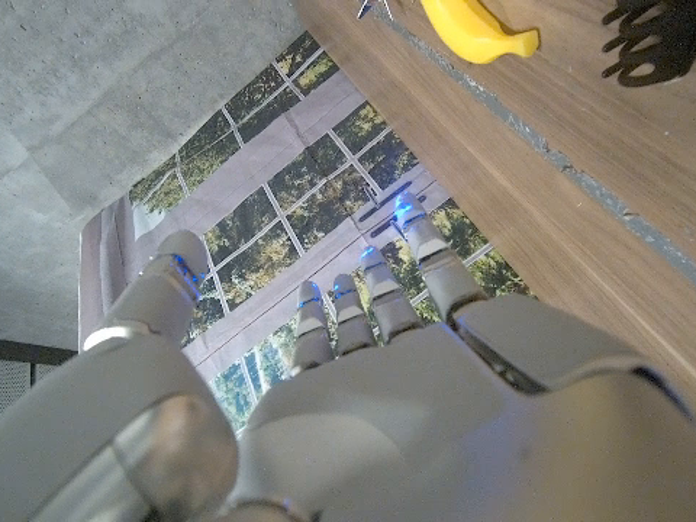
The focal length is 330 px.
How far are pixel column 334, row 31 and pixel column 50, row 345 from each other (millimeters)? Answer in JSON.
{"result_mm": 1596}
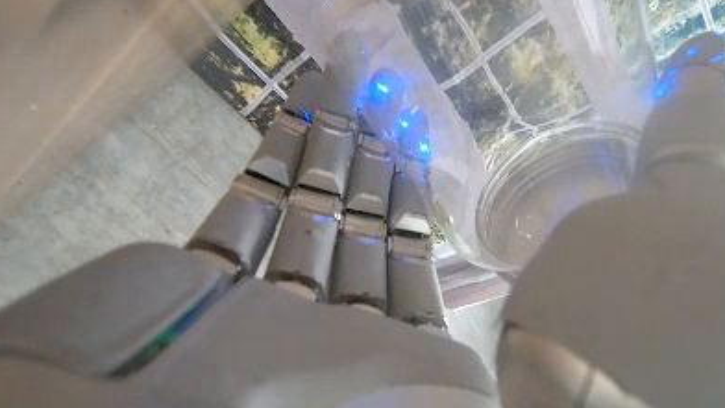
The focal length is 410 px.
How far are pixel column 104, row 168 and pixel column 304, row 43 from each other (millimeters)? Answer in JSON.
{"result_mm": 379}
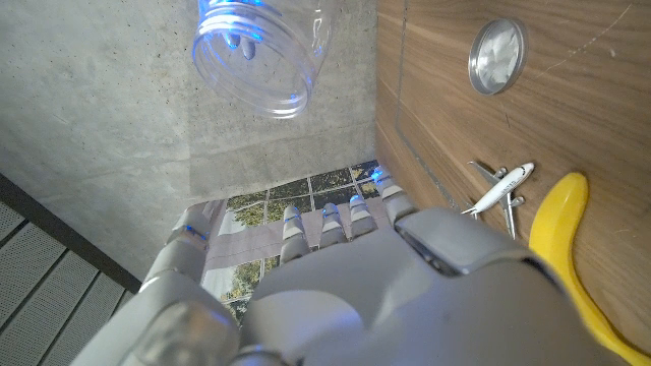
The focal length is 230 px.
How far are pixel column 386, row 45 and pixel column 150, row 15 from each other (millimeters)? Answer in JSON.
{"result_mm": 709}
